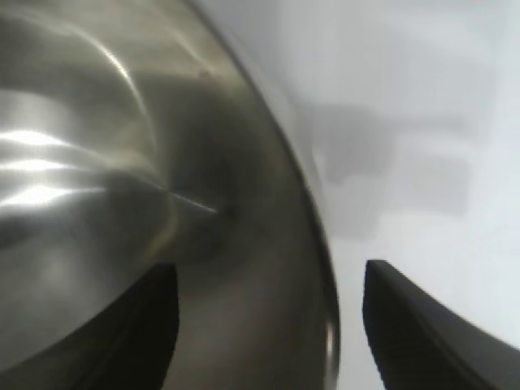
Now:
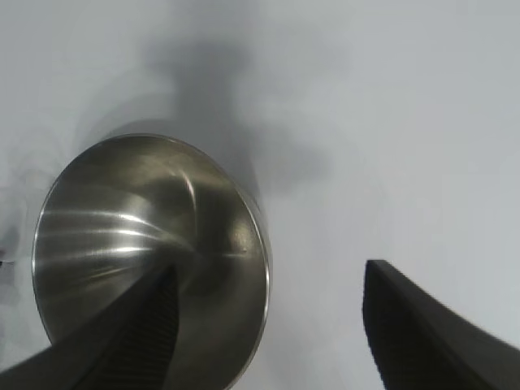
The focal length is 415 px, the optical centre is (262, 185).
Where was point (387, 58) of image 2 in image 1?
out of view
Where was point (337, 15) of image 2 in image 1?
out of view
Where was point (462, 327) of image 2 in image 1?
on the gripper
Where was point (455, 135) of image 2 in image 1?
out of view
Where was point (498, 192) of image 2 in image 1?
out of view
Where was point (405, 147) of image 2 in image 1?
out of view
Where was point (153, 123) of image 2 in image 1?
out of view
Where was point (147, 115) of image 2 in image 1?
out of view
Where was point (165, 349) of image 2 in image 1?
on the gripper
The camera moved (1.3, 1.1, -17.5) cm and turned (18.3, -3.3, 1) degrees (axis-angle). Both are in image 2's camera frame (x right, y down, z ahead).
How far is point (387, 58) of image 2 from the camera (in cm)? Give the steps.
In image 1: out of view, so can't triangulate
Estimated depth ≈ 29.9 cm
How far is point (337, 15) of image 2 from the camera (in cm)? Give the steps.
In image 1: out of view, so can't triangulate
Estimated depth ≈ 30.9 cm
